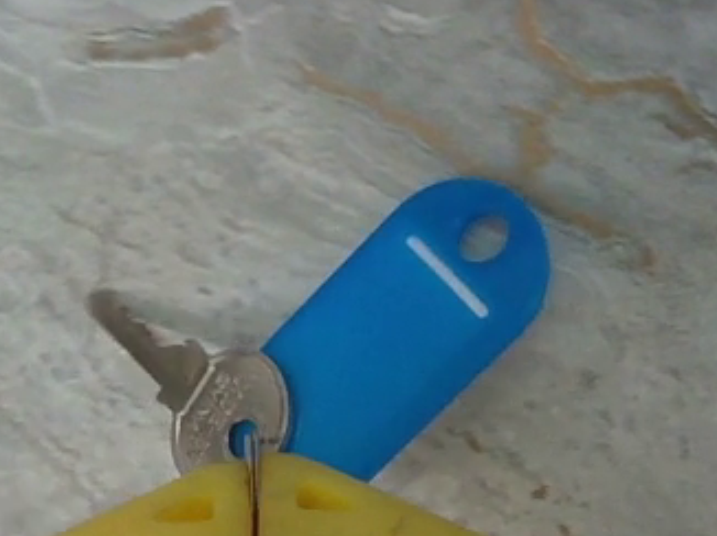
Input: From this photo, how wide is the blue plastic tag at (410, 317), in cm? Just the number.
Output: 2.0
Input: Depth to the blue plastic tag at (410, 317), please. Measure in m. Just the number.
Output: 0.100
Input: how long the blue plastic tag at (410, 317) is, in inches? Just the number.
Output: 1.5
